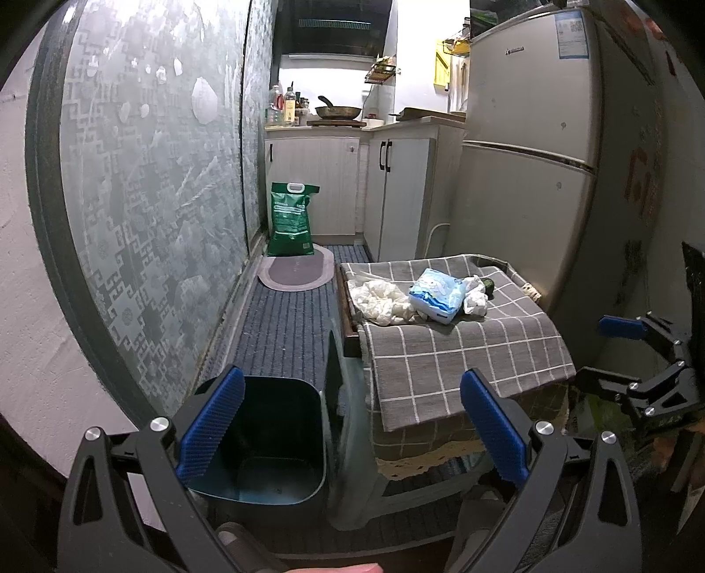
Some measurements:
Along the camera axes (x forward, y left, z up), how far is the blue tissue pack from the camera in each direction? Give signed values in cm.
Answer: (29.0, -9.7, -0.4)
